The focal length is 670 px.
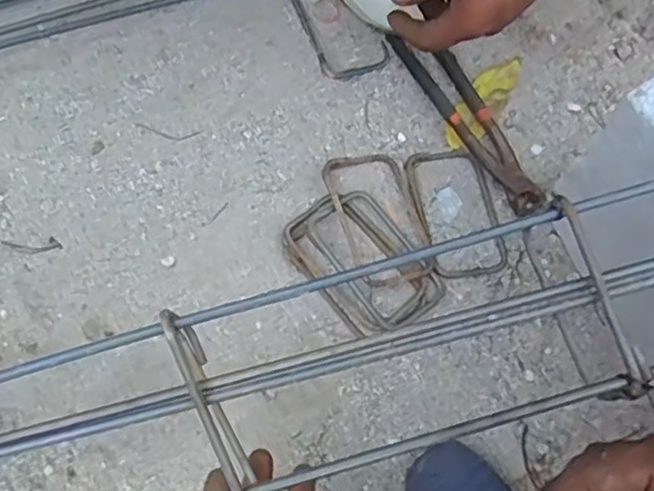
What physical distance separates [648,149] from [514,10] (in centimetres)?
13.7

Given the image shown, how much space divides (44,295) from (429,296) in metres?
0.321

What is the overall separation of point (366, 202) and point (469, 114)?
0.139 metres

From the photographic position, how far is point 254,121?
0.601 meters

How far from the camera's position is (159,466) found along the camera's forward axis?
0.520 meters

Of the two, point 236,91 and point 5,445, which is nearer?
point 5,445

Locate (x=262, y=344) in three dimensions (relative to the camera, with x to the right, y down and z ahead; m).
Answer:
(-0.053, 0.080, 0.540)

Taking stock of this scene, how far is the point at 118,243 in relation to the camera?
1.854 feet

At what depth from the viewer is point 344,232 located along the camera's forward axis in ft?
1.822

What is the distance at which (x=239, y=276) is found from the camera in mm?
552

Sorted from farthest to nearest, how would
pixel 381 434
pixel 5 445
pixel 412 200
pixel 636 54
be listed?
1. pixel 636 54
2. pixel 412 200
3. pixel 381 434
4. pixel 5 445

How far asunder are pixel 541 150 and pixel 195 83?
32.6 cm

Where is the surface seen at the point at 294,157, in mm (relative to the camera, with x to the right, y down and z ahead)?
(-29, -78, 593)

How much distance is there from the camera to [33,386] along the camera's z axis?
52.7 centimetres

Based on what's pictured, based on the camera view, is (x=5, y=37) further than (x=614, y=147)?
Yes

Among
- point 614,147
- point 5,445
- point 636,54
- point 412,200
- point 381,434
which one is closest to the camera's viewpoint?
point 5,445

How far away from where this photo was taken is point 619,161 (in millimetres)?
459

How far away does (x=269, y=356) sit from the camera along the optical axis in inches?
21.20

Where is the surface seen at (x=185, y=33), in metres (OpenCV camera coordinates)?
(-0.132, -0.198, 0.623)

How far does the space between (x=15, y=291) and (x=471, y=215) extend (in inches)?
15.54

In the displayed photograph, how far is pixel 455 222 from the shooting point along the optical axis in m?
0.589

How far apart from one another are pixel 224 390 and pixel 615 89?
49.8cm

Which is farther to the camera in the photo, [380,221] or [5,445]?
[380,221]
